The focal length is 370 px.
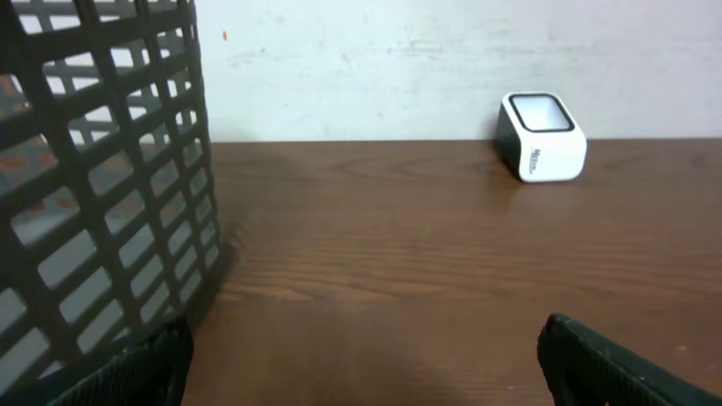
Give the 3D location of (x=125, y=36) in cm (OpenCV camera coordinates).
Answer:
(-11.5, -8.1, 17.5)

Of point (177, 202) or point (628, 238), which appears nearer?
point (177, 202)

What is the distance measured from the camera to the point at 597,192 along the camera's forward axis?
18.34 inches

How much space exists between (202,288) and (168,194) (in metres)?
0.099

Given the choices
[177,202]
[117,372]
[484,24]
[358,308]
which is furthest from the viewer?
[484,24]

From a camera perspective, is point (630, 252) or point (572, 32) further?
point (572, 32)

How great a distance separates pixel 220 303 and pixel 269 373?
89mm

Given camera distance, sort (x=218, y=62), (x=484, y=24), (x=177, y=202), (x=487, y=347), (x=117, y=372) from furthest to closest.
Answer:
(x=218, y=62), (x=484, y=24), (x=487, y=347), (x=177, y=202), (x=117, y=372)

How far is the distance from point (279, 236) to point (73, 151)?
0.847ft

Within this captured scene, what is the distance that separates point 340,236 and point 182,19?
9.76 inches

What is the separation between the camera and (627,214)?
42.4 centimetres

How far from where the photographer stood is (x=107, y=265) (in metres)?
0.180

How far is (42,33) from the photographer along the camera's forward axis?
5.29 inches

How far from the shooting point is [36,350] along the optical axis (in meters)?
0.150

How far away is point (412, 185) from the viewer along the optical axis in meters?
0.488

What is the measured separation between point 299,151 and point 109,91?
0.418 m

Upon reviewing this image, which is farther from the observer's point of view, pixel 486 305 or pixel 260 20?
pixel 260 20

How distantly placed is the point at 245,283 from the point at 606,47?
1.939ft

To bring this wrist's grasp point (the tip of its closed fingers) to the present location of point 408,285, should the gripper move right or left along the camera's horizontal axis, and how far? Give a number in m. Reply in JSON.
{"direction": "right", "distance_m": 0.042}

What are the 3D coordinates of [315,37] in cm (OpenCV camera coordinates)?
(-7.1, -24.4, 53.6)

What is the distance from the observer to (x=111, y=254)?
0.594 ft

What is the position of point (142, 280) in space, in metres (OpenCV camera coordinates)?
(-0.130, 0.045, 0.213)

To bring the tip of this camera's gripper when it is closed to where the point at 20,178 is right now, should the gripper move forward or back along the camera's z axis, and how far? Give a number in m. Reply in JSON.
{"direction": "forward", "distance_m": 0.039}

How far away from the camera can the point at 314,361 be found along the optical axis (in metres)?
0.273

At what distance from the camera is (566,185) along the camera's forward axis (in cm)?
48.3

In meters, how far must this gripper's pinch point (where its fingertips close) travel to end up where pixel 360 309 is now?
0.227

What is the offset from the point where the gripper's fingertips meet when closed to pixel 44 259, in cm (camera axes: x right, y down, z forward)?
(-12.8, -1.1, 5.1)
